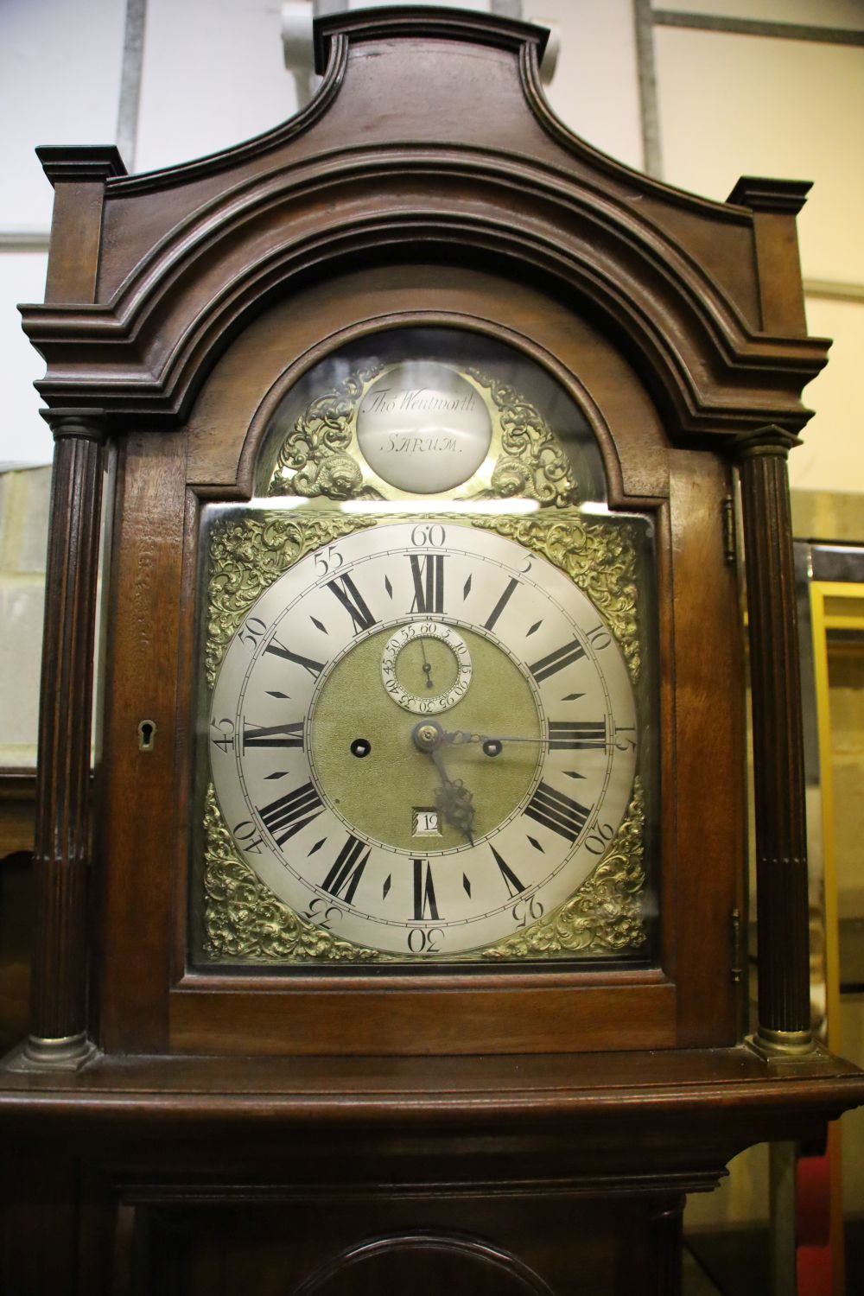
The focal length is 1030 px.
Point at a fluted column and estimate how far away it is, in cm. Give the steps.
Position in the image: (65, 746)
Opposite edges: (54, 1062), (75, 414)
Size in pixels = √((75 - 54)² + (1062 - 414)²) = 648 px
Real size ≈ 41.3 cm
Depth = focal length × real size / size in pixels = 1030 × 41.3 / 648 = 65.6 cm
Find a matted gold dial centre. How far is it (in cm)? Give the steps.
Position in the image: (412, 767)
Opposite edges: (308, 744), (539, 749)
Size in pixels = √((539 - 308)² + (749 - 744)²) = 231 px
Real size ≈ 15.7 cm
Depth = focal length × real size / size in pixels = 1030 × 15.7 / 231 = 70.0 cm
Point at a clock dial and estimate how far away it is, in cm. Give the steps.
Position in the image: (424, 738)
Opposite edges: (397, 951), (451, 520)
Size in pixels = √((451 - 397)² + (951 - 520)²) = 434 px
Real size ≈ 29.7 cm
Depth = focal length × real size / size in pixels = 1030 × 29.7 / 434 = 70.5 cm
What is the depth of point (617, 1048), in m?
0.671
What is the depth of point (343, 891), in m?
0.688
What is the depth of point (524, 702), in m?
0.708
